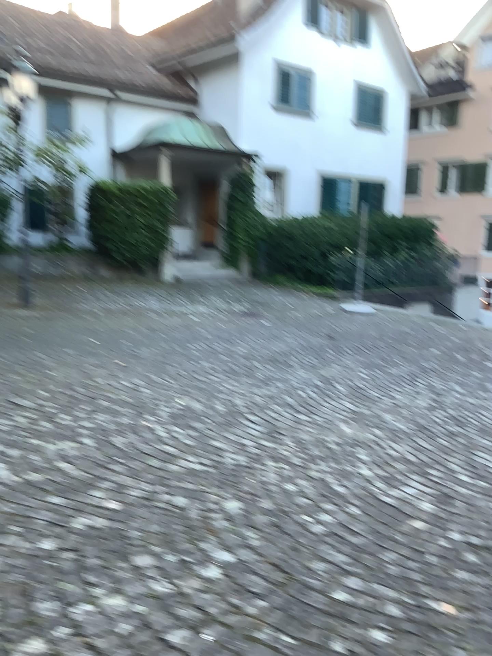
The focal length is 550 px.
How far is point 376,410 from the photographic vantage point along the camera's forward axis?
4.73 metres

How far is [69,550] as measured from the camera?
2242 mm

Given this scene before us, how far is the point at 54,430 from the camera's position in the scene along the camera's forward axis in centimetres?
356

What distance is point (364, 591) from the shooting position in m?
2.15

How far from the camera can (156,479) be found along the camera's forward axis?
118 inches

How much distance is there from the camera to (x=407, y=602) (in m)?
2.11

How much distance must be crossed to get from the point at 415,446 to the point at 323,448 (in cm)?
71

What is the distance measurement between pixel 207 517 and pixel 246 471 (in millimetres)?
625

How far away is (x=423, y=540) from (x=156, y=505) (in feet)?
4.25

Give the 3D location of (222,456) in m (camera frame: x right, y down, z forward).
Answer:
(-0.14, 0.85, 3.41)

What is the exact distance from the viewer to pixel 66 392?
14.4 feet

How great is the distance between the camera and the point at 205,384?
500 cm

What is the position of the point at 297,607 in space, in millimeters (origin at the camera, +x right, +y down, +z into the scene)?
(193, 1060, 2018)

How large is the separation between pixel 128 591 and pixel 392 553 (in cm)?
118

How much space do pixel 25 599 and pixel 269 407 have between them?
2804mm

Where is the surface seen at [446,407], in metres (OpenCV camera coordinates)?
(1.80, 0.78, 4.90)

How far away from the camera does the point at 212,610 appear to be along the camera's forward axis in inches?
77.1

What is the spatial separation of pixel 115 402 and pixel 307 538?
7.19 ft
